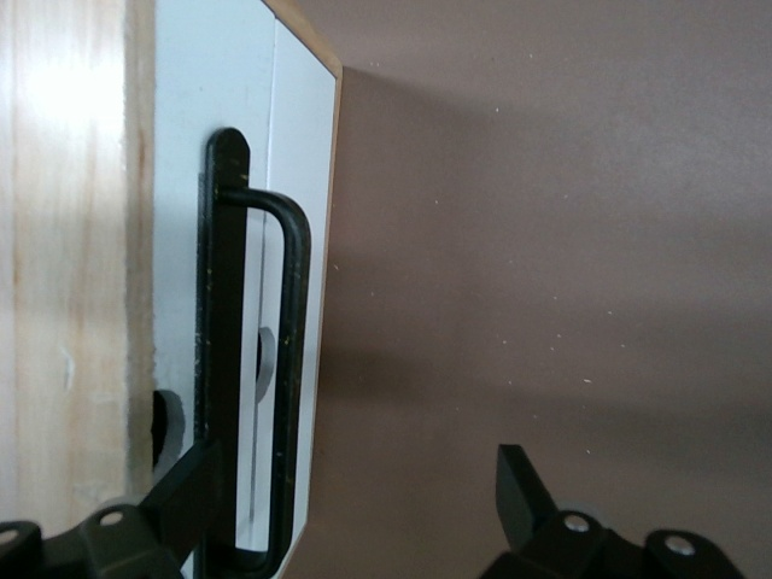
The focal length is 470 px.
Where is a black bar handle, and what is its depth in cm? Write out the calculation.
Position in the image: (229, 196)
Edges: (200, 353), (302, 355)
Size in pixels = sqrt((302 - 200)^2 + (355 - 353)^2) = 102 px
Actual size ≈ 3.6 cm
Depth = focal length * actual size / size in pixels = 470 * 3.6 / 102 = 16.6 cm
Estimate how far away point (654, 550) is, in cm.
9.5
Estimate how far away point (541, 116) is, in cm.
29.8
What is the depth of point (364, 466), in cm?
36.1
